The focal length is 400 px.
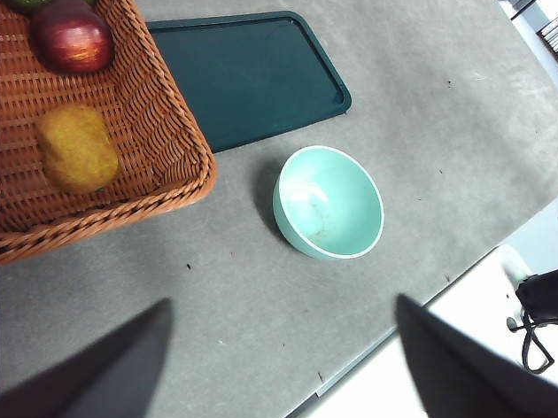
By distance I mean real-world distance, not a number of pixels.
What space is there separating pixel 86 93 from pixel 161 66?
0.077 meters

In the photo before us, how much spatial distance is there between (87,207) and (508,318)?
1.667ft

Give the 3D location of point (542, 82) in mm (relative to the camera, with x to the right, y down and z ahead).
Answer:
(552, -265, 838)

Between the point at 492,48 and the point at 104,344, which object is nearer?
the point at 104,344

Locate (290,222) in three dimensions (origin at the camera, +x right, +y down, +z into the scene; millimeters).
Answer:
(11, 13, 368)

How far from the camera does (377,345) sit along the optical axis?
419mm

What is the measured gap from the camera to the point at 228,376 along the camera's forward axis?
341 millimetres

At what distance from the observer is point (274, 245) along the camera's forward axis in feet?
1.346

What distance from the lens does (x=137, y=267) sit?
34.4 centimetres

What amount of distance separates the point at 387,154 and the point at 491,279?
0.214 metres

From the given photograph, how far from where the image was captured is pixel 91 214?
0.283 m

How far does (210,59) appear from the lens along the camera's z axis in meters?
0.463

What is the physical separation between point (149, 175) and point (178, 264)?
0.085 m

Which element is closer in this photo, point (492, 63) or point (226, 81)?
point (226, 81)

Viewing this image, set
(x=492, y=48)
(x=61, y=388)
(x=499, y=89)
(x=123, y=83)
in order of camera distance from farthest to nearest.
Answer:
(x=492, y=48) → (x=499, y=89) → (x=123, y=83) → (x=61, y=388)

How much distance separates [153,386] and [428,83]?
653 millimetres

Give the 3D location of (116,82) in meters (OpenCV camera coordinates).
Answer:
(-0.153, -0.119, 0.384)

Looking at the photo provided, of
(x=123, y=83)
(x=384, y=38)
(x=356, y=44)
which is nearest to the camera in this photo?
(x=123, y=83)

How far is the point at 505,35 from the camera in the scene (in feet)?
2.779

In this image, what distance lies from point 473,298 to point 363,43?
397 mm

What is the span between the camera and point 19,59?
35.7 centimetres

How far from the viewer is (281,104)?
1.587ft

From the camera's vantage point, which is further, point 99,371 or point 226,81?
point 226,81
